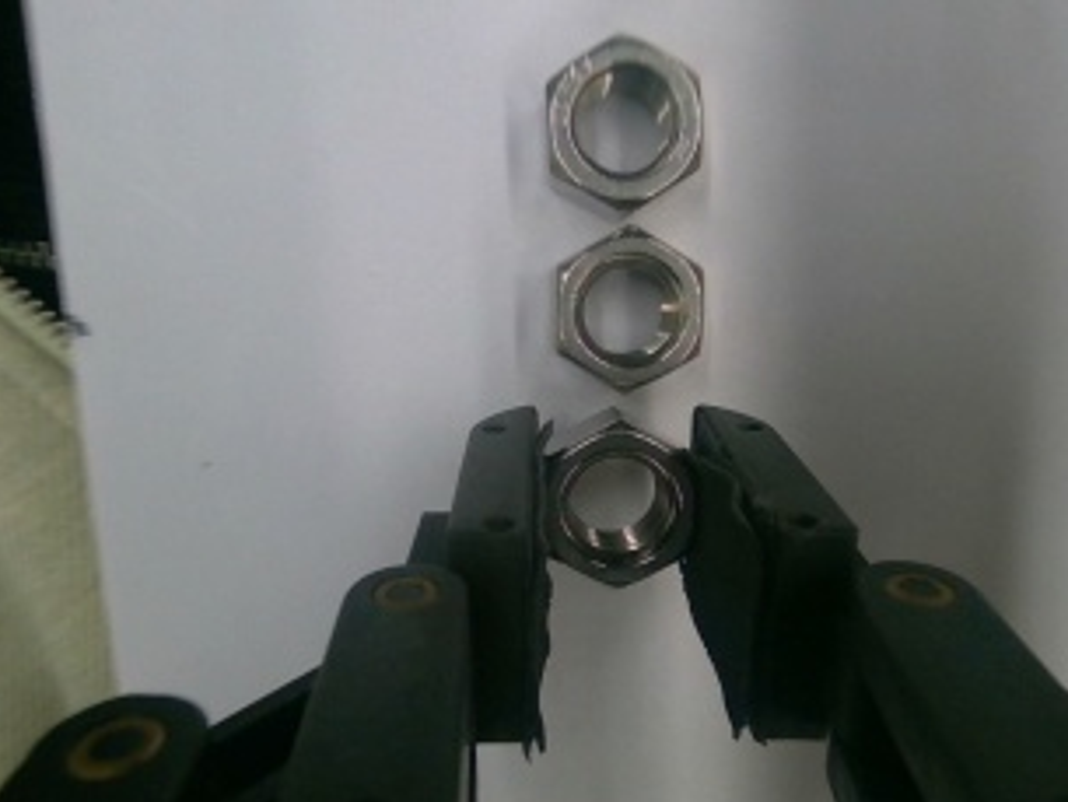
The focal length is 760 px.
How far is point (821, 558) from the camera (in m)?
0.073
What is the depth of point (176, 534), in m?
0.122
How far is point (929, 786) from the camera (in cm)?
5.4
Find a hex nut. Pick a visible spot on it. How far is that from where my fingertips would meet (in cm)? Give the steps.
Where the fingertips would meet: at (608, 464), depth ≈ 11.2 cm
Hex nut: at (625, 68), depth ≈ 10.4 cm
Forward = object depth - fingertip depth = 10.4 - 11.2 = -0.8 cm
Right of the fingertips ≈ 0.2 cm
Down from the fingertips ≈ -5.5 cm
Straight-line distance = √(forward² + right² + down²) = √((-0.8)² + 0.2² + (-5.5)²) = 5.6 cm
